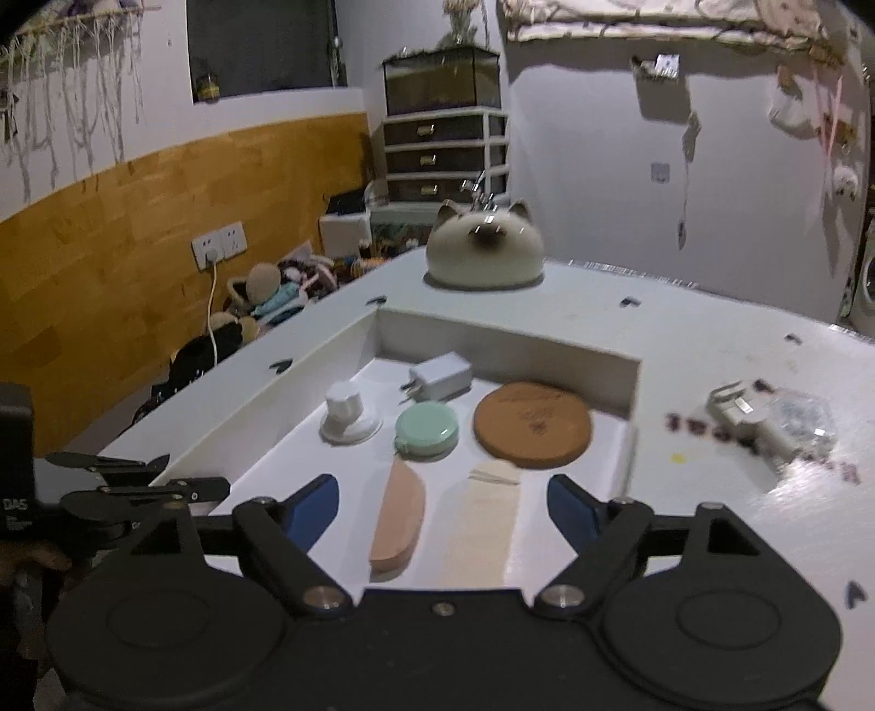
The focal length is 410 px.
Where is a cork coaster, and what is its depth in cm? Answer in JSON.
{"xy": [531, 424], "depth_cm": 31.5}
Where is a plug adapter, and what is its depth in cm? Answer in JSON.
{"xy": [442, 376], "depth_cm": 35.5}
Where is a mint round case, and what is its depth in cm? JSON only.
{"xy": [427, 434], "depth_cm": 30.6}
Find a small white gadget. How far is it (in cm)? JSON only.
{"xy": [752, 418], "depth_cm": 27.9}
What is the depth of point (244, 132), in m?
0.90
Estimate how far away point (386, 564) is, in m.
0.22
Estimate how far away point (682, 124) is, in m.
0.82
